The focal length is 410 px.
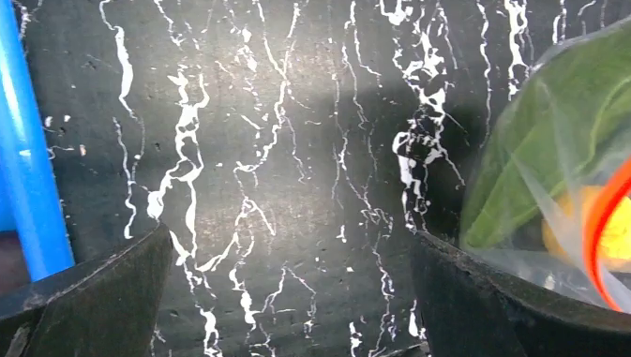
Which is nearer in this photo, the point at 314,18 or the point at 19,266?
the point at 19,266

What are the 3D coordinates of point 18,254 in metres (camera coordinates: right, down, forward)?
(-0.182, 0.046, 0.235)

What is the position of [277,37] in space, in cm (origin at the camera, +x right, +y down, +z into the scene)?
(-3.1, -11.2, 32.3)

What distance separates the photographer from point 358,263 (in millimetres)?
381

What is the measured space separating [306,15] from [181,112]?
12.8cm

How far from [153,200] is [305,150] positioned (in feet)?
0.42

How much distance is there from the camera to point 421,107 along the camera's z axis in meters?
0.39

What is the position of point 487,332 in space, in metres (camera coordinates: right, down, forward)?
(0.037, 0.033, 0.088)

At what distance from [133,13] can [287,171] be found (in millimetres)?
164

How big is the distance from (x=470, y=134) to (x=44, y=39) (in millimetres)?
371

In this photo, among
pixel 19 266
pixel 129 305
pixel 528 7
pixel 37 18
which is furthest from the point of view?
pixel 528 7

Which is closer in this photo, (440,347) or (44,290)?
(44,290)

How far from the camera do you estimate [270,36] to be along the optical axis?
321 millimetres

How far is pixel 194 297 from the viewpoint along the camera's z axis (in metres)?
0.32

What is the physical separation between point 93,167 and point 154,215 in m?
0.06

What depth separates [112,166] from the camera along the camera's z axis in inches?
11.26

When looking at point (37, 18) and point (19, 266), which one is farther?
point (37, 18)

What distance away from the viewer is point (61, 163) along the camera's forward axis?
0.894 feet

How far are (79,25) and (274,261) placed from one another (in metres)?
0.23

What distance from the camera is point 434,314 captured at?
122mm

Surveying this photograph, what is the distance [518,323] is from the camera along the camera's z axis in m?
0.08

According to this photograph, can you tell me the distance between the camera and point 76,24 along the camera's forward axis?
26.6 cm

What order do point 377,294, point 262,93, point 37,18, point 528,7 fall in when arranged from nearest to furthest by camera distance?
point 37,18
point 262,93
point 377,294
point 528,7
